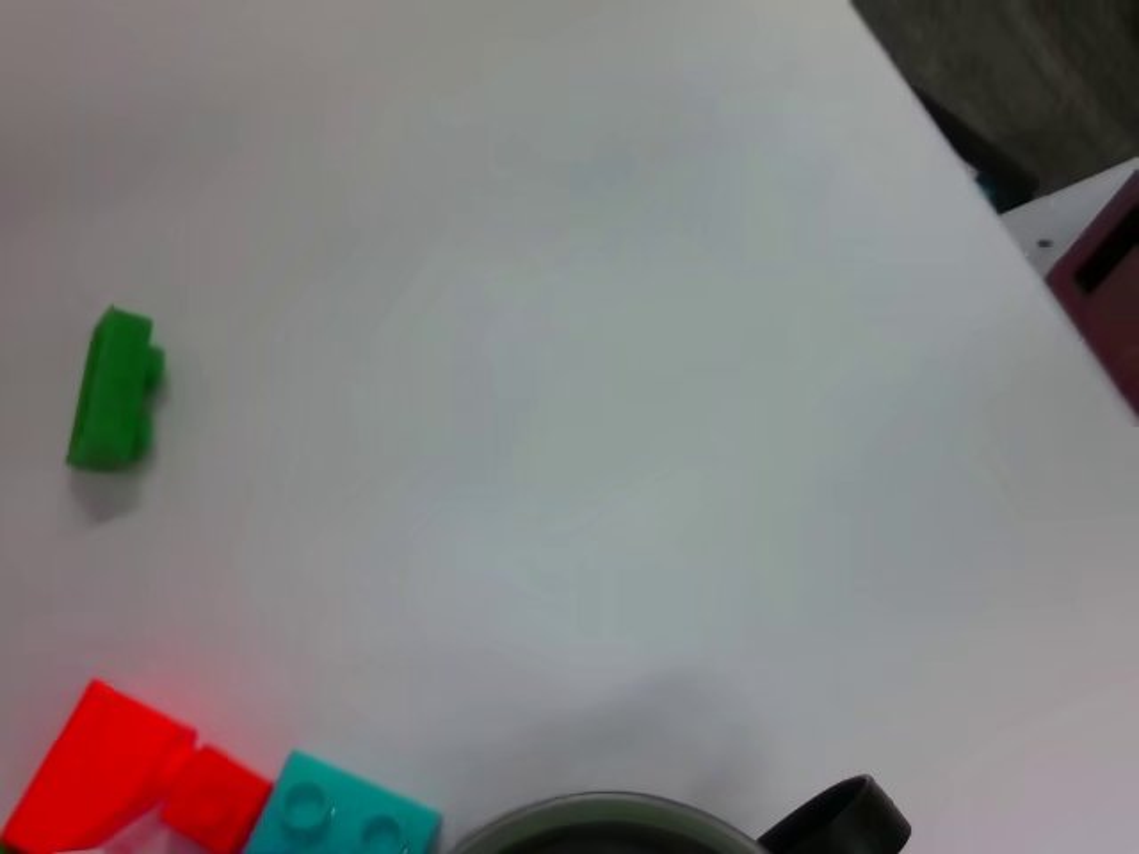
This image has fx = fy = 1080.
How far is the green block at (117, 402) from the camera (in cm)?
22.7
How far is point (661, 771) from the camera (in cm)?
21.6
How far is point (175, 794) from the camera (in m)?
0.204
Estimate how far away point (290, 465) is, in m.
0.236
